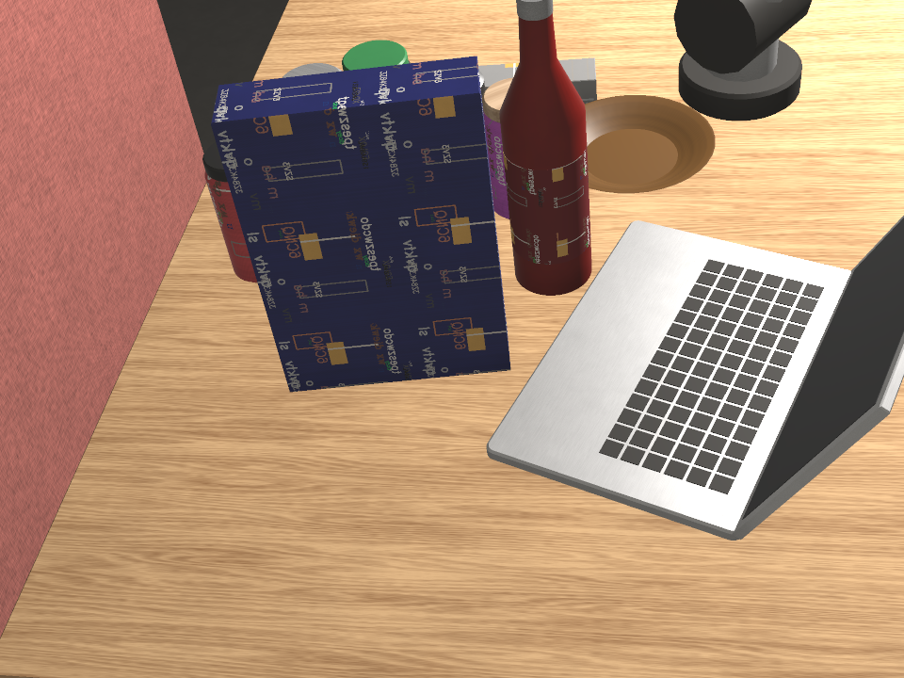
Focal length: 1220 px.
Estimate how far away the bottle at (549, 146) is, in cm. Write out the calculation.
True span: about 7.3 cm
Endpoints: (503, 149), (585, 145)
Apparent span = sqrt((585 - 503)^2 + (149 - 145)^2) = 82 px
Distance from the camera = focal length * true span / apparent span = 1220 * 7.3 / 82 = 108.6 cm
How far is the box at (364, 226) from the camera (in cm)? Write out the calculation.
True span: about 20.4 cm
Endpoints: (245, 240), (493, 213)
Apparent span = sqrt((493 - 245)^2 + (240 - 213)^2) = 249 px
Distance from the camera = focal length * true span / apparent span = 1220 * 20.4 / 249 = 100.0 cm
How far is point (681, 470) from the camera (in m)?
0.996
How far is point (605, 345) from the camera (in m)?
1.109
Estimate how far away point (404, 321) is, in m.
1.069
